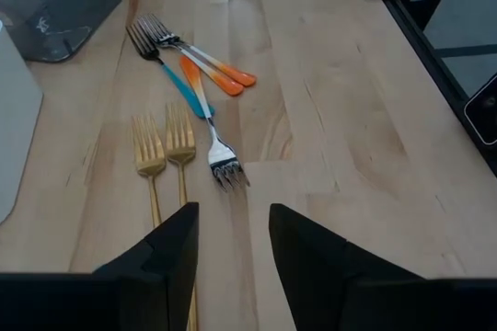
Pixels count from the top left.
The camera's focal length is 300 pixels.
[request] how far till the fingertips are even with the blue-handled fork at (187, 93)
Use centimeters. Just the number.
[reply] 22.7
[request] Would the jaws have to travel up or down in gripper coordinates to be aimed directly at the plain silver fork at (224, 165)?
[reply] down
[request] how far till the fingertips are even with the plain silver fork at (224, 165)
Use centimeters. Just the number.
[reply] 14.8
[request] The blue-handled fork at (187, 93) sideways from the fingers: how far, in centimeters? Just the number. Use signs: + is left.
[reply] +3.7
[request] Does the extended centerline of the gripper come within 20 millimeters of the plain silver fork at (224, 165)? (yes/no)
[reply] no
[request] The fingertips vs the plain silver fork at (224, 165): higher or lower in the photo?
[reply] lower
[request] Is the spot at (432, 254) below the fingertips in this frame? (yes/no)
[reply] yes
